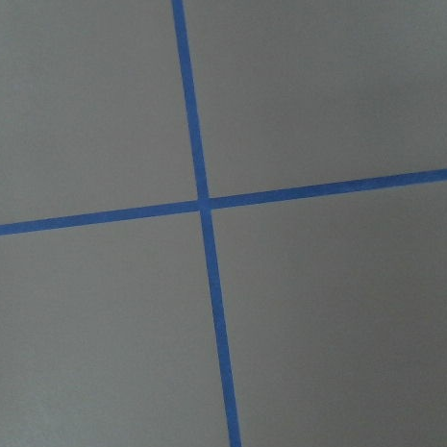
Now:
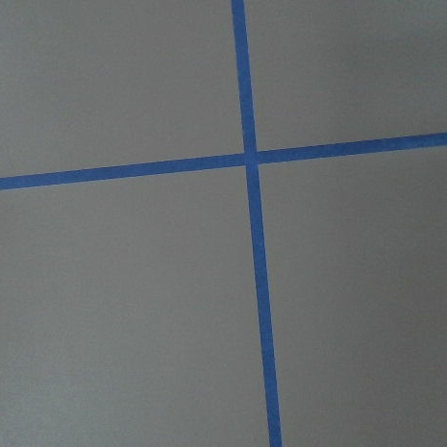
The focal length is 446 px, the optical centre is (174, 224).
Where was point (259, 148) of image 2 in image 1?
[210, 195]
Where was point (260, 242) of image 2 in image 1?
[214, 280]
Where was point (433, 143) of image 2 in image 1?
[366, 187]
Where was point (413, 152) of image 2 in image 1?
[349, 195]
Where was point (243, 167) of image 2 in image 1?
[198, 212]
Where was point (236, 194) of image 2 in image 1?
[192, 237]
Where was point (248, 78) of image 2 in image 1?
[198, 134]
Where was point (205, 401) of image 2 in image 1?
[170, 428]
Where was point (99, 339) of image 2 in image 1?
[72, 372]
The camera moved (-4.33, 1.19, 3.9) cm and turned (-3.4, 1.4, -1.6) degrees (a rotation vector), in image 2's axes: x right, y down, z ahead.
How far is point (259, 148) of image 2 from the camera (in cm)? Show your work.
In image 1: (210, 195)
Lens distortion: small
Corrected for the turn = (210, 195) rotated by (3.4, -1.4, 1.6) degrees = (200, 169)
Parallax in x = 200 - 259 = -59 px
Pixels from centre = 200 - 174 = 26 px
Depth = (focal length × move right - pixels from centre × move ahead) / parallax = (446 × (-4.33) - 26 × 3.9) / (-59) = (-1931.18 - 101.4) / (-59) = -2032.58 / (-59) = 34.5 cm
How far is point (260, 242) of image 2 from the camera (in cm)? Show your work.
In image 1: (214, 280)
Lens distortion: small
Corrected for the turn = (214, 280) rotated by (3.4, -1.4, 1.6) degrees = (202, 254)
Parallax in x = 202 - 260 = -58 px
Pixels from centre = 202 - 174 = 28 px
Depth = (focal length × move right - pixels from centre × move ahead) / parallax = (446 × (-4.33) - 28 × 3.9) / (-58) = (-1931.18 - 109.2) / (-58) = -2040.38 / (-58) = 35.2 cm
